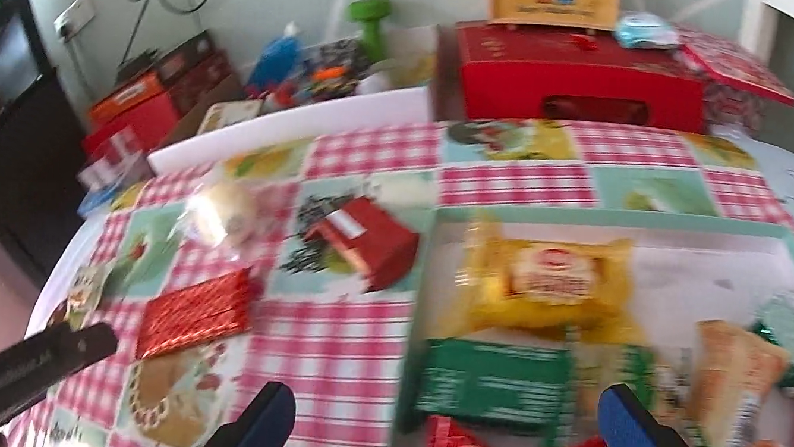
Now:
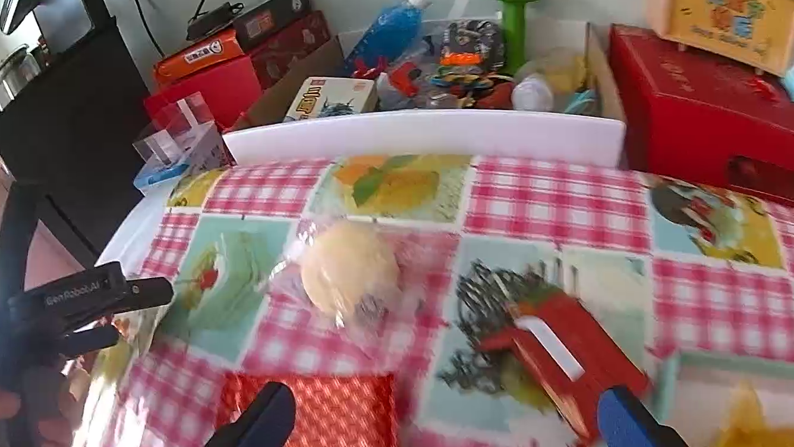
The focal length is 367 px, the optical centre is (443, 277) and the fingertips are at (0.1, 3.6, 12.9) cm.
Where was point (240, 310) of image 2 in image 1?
[160, 264]
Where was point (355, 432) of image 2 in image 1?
[222, 307]
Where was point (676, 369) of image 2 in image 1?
[432, 222]
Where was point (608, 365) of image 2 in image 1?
[383, 227]
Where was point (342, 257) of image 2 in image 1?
[217, 199]
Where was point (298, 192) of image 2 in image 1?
[199, 180]
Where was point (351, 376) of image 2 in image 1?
[223, 276]
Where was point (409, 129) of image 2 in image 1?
[276, 126]
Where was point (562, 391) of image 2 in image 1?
[350, 247]
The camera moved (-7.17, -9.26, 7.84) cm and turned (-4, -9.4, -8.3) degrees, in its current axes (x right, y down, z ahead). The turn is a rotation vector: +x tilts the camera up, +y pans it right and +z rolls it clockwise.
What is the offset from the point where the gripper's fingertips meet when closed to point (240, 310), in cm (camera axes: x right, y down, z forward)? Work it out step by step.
Match in image 1: (160, 264)
Lens distortion: too large to triangulate
Depth by eye ≈ 23.3 cm
Right of the camera ≈ -14.5 cm
Down from the camera ≈ 2.4 cm
From the fingertips = (right, down, depth) - fingertips = (-14.5, 2.4, 23.3) - (0.1, 3.6, 12.9) = (-14.6, -1.2, 10.4) cm
Between the fingers? no
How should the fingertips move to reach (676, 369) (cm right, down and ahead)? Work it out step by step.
Match in image 1: (432, 222)
Lens distortion: too large to triangulate
Depth by eye ≈ 14.2 cm
Right of the camera ≈ 10.9 cm
Down from the camera ≈ 4.3 cm
From the fingertips = (right, down, depth) - fingertips = (10.9, 4.3, 14.2) - (0.1, 3.6, 12.9) = (10.8, 0.7, 1.3) cm
Between the fingers? no
